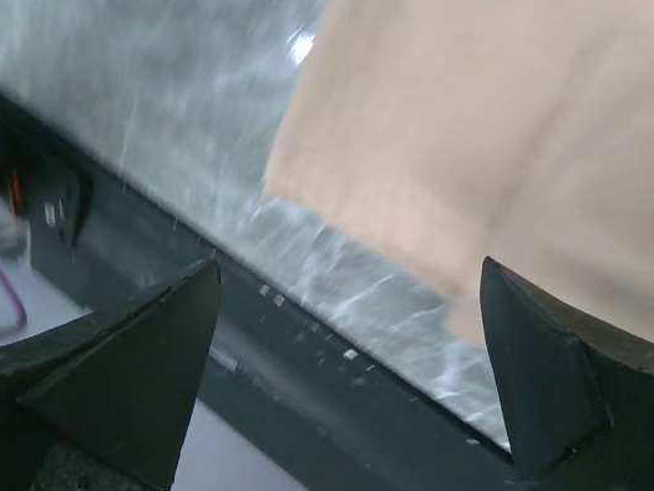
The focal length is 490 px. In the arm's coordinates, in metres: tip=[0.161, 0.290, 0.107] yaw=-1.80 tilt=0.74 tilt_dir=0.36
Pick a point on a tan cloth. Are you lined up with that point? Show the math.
Tan cloth: pixel (525, 90)
Spot straight below the gripper: (444, 203)
Error right in the image ≈ 0.032 m
Error up in the image ≈ 0.052 m
Image right, in the arm's axes = (cos(yaw), sin(yaw)) = (cos(-1.80), sin(-1.80)) = (-0.227, -0.974)
Image up, in the arm's axes = (-sin(yaw), cos(yaw)) = (0.974, -0.227)
Move = error right * image right + error up * image up = 0.032 * (-0.227, -0.974) + 0.052 * (0.974, -0.227) = (0.043, -0.043) m
New position = tip + move = (0.161, 0.290) + (0.043, -0.043) = (0.204, 0.247) m
Length of the move = sqrt(0.043^2 + (-0.043)^2) = 0.061 m
Lined up (within 0.02 m)? 0.061 >= 0.02, so no
